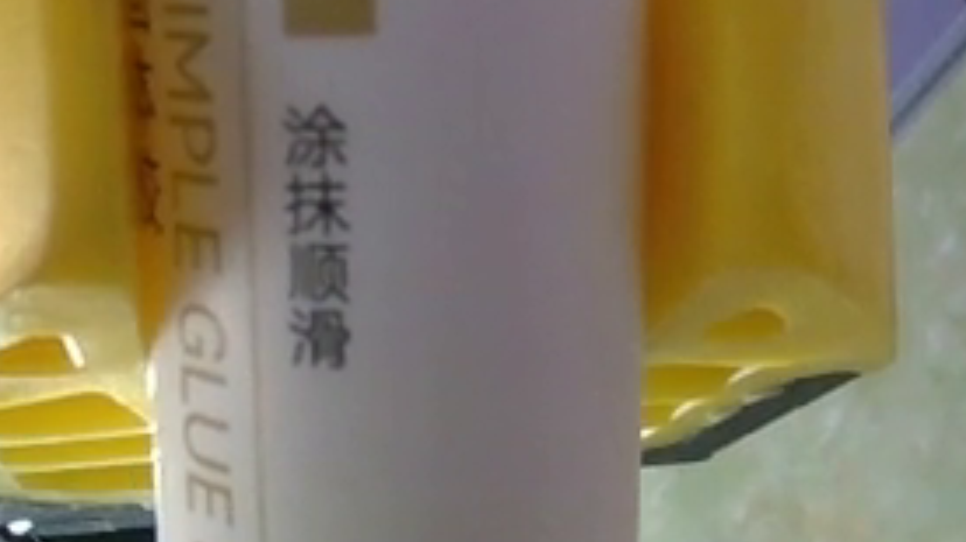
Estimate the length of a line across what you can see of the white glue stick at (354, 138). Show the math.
Physical size ≈ 2.0 cm
Opposite edges: (152, 138), (635, 138)
Size in pixels = 635 − 152 = 483 px
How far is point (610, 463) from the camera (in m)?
0.06
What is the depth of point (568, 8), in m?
0.06
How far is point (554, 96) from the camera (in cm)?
5.5
